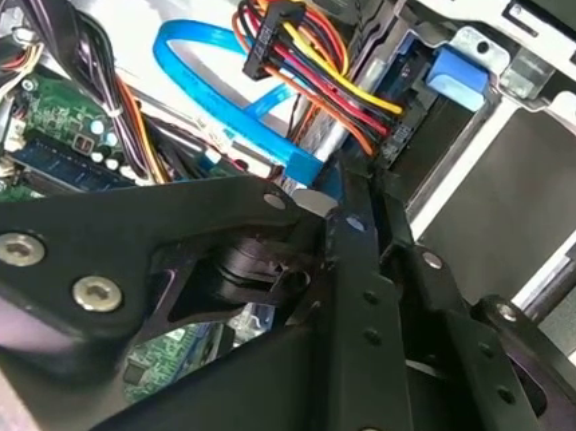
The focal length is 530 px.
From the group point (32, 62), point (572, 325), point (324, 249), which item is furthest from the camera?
point (32, 62)

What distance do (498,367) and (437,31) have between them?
0.10m

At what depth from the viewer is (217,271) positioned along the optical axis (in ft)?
0.36

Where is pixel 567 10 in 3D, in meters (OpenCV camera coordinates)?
(0.067, -0.050, 0.124)

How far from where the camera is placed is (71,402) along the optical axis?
0.224 feet

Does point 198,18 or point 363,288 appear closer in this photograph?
point 363,288

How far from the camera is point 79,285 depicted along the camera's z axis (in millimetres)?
72

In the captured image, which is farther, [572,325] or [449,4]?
[572,325]

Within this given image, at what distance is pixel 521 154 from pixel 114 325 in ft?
0.75

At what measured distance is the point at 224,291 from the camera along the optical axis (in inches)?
4.40

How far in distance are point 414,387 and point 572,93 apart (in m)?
0.11

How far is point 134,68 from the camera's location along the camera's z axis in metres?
0.32

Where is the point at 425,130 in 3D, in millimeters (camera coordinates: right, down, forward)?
(42, -26, 160)

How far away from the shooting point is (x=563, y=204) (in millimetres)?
186

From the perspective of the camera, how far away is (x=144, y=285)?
7.6cm

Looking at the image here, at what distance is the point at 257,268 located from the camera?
11.1 centimetres

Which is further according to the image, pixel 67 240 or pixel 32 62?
pixel 32 62

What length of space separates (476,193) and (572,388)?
195 millimetres

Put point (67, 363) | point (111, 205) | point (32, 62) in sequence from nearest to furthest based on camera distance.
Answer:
point (67, 363)
point (111, 205)
point (32, 62)

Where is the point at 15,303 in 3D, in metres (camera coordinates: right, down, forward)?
(-0.033, 0.011, 0.066)

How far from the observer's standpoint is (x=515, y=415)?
77mm

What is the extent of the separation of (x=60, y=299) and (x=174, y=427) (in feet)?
0.07

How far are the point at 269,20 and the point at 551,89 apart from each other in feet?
0.27
